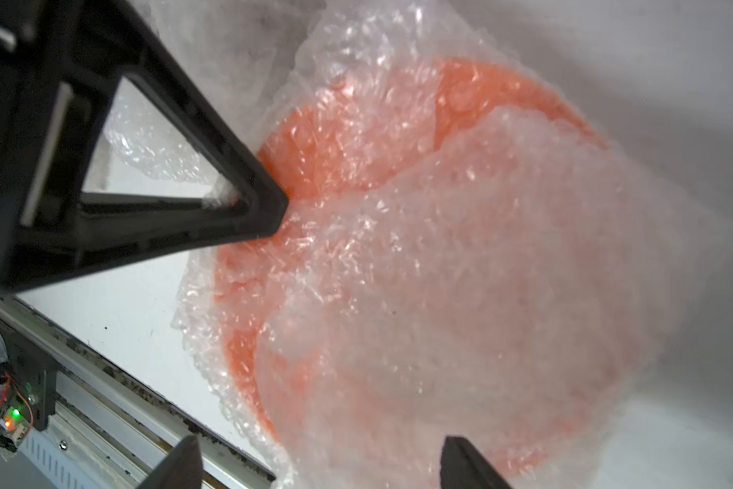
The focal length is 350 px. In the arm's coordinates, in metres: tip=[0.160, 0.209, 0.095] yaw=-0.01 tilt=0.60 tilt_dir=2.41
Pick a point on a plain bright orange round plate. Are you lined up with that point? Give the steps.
Plain bright orange round plate: at (356, 125)
Where the gripper would land if lowered vertically: (365, 399)
Error right in the picture ≈ -0.002 m
Error up in the picture ≈ 0.090 m
Picture right, in the arm's axes = (cos(yaw), sin(yaw)) = (cos(-0.01), sin(-0.01)) = (1.000, -0.010)
Picture up, in the arm's axes = (-sin(yaw), cos(yaw)) = (0.010, 1.000)
Move = error right · picture right + error up · picture up = -0.002 · (1.000, -0.010) + 0.090 · (0.010, 1.000) = (-0.001, 0.090) m
Goal = tip + move = (0.160, 0.209) + (-0.001, 0.090) = (0.159, 0.299) m
Distance to move = √((-0.001)² + 0.090²) = 0.090 m
Lined up (within 0.02 m)? 0.090 ≥ 0.02, so no
